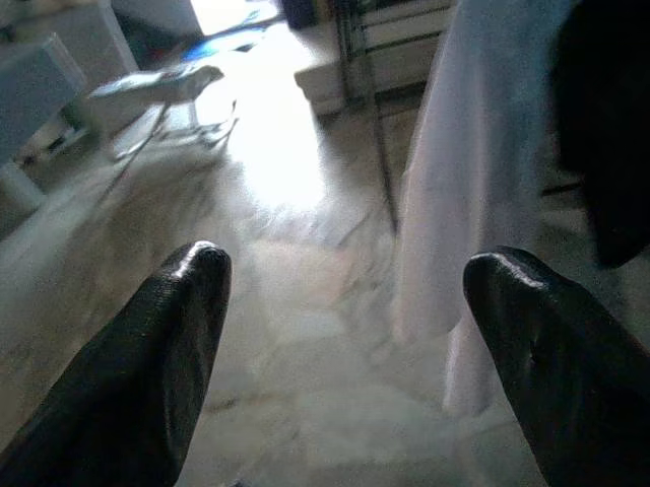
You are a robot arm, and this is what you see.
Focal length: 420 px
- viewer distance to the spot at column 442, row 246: 43.6 centimeters
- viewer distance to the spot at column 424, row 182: 40.1 centimeters
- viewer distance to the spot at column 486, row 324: 9.2 centimeters
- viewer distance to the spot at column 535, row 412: 7.2 centimeters
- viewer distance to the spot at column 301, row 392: 82.9 centimeters
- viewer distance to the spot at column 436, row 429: 76.2 centimeters
